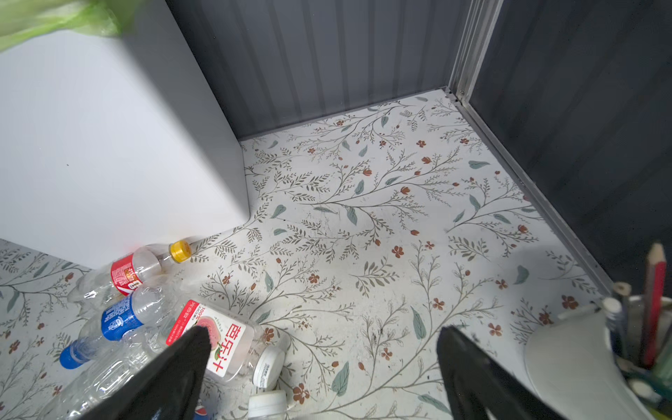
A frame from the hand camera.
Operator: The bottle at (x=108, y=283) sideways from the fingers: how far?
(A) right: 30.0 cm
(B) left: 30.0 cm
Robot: B
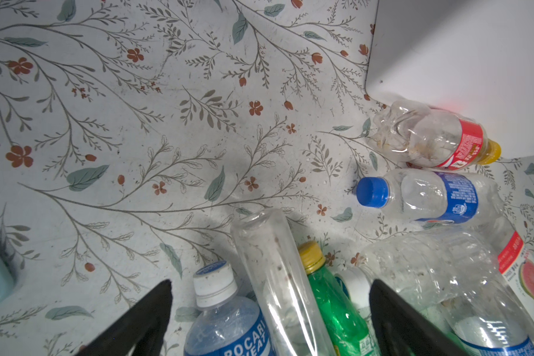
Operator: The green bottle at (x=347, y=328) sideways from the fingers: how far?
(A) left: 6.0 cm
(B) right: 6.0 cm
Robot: B
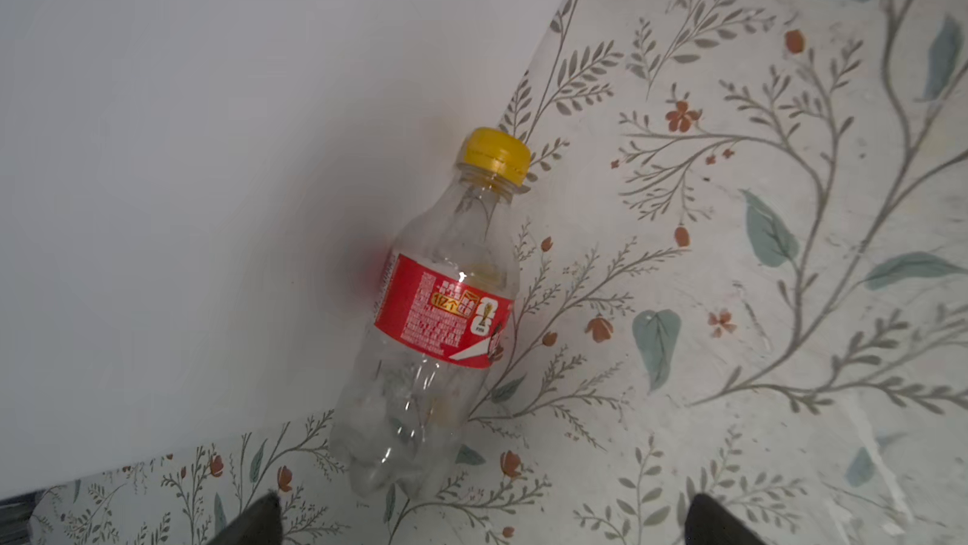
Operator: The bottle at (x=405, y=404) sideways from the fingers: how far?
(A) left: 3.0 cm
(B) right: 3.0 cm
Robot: A
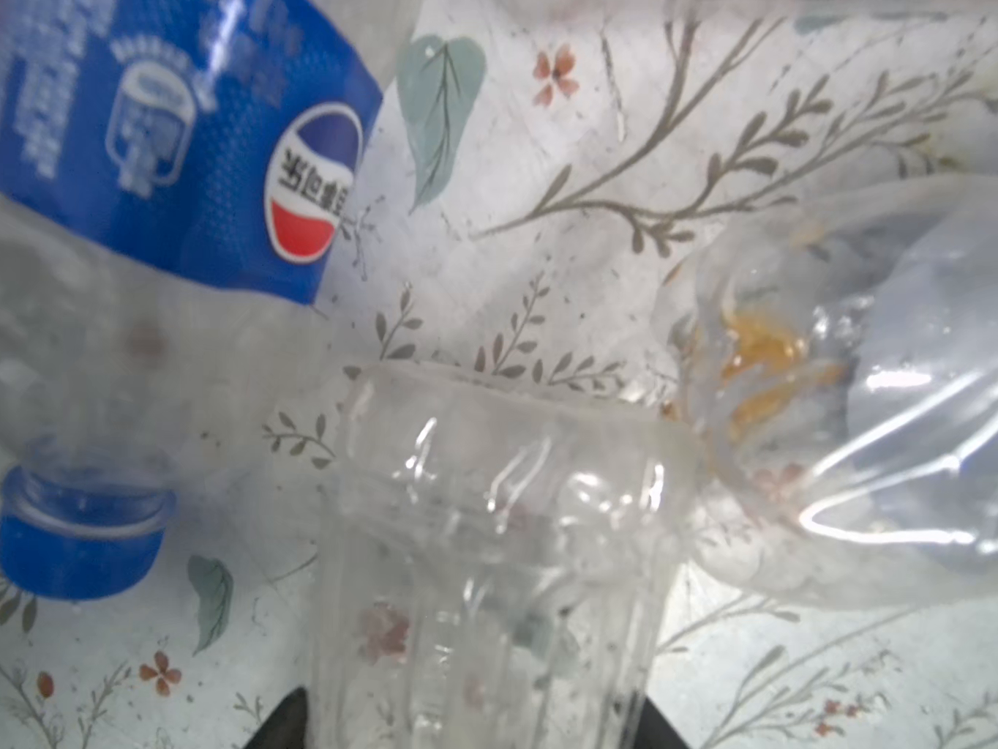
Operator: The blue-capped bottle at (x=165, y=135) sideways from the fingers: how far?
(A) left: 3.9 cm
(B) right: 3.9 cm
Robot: A
